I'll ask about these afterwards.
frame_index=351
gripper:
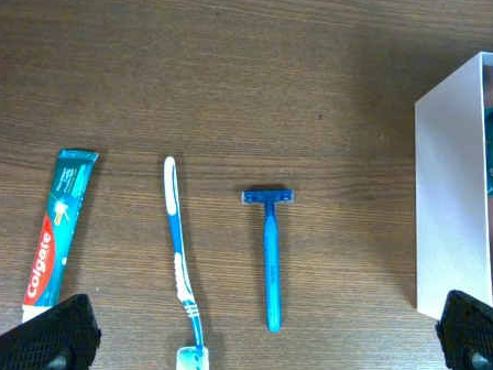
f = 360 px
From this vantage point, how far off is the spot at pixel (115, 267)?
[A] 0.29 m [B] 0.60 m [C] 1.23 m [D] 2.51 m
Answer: A
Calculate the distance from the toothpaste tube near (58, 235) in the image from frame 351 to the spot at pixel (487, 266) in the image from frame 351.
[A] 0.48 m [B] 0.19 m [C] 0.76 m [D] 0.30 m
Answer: D
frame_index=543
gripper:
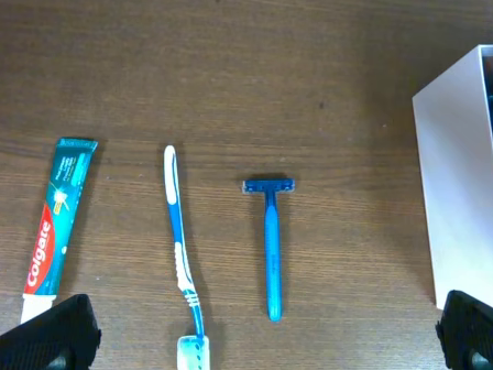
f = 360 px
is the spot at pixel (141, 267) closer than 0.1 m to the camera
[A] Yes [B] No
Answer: B
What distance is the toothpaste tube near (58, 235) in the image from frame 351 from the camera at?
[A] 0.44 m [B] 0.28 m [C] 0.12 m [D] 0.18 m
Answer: B
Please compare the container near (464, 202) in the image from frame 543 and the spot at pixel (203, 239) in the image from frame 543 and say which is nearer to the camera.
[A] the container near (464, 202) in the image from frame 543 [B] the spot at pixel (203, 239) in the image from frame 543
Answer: A
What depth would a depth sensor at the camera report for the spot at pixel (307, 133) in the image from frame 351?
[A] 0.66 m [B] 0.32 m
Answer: B
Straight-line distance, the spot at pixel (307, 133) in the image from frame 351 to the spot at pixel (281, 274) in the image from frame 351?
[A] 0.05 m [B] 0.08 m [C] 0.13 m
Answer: C
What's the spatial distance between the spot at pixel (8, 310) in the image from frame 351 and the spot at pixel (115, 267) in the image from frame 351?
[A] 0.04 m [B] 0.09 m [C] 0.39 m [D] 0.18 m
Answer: B
